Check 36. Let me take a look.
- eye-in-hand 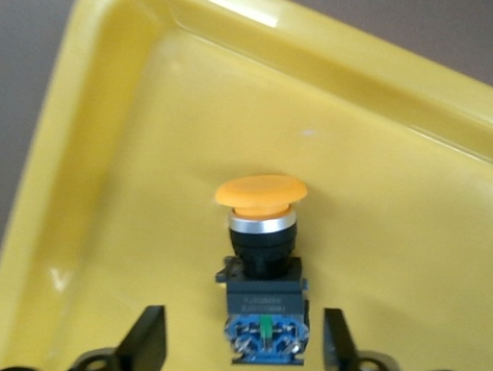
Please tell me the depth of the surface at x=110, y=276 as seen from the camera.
0.216 meters

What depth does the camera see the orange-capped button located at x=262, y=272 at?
0.174 meters

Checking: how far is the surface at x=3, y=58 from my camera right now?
0.206 meters

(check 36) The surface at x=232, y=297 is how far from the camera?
0.176 meters

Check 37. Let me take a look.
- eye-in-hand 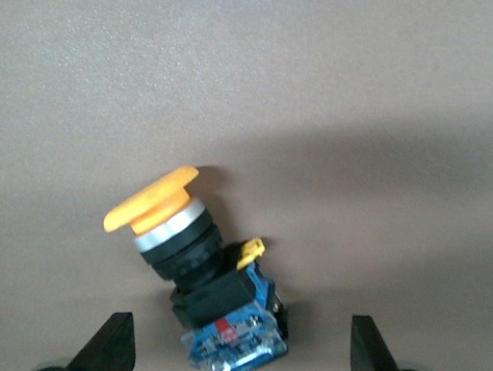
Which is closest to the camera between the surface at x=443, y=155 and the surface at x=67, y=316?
the surface at x=443, y=155

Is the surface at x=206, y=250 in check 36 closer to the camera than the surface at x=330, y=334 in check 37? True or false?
false

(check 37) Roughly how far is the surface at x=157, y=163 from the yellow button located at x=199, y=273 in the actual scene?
0.052 meters

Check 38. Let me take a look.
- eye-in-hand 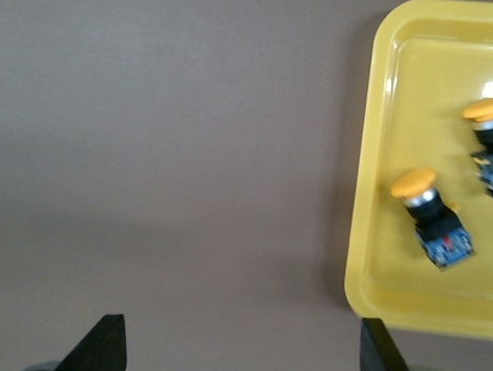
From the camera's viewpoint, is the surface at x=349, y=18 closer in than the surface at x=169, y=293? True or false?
true

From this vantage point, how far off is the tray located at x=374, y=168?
0.310 meters

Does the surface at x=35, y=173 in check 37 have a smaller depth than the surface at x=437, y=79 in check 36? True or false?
false

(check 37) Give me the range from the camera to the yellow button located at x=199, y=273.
0.141 meters

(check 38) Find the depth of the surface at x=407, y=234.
0.346 meters

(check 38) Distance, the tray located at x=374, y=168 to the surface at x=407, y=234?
0.078 meters

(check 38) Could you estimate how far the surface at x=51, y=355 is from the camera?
0.418 meters

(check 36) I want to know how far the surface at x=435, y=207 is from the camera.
0.180 meters

